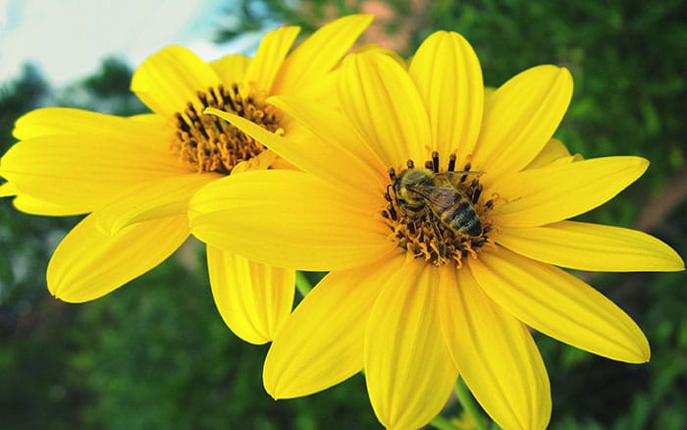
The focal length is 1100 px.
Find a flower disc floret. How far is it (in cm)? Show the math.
Location: (438, 211)
Opposite edges: (389, 177), (494, 245)
Size in pixels = √((494 - 389)² + (245 - 177)²) = 125 px
Real size ≈ 1.6 cm
Depth = focal length · real size / size in pixels = 1100 · 1.6 / 125 = 14.1 cm
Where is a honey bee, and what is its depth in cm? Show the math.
Location: (439, 199)
Opposite edges: (394, 176), (481, 222)
Size in pixels = √((481 - 394)² + (222 - 176)²) = 98 px
Real size ≈ 1.3 cm
Depth = focal length · real size / size in pixels = 1100 · 1.3 / 98 = 14.6 cm
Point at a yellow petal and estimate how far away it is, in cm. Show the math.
Location: (288, 221)
Opposite edges: (191, 203), (394, 244)
Size in pixels = √((394 - 191)² + (244 - 203)²) = 207 px
Real size ≈ 2.5 cm
Depth = focal length · real size / size in pixels = 1100 · 2.5 / 207 = 13.3 cm
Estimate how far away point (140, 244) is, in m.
0.142
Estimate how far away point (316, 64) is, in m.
0.157
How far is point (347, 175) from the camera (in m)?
0.140
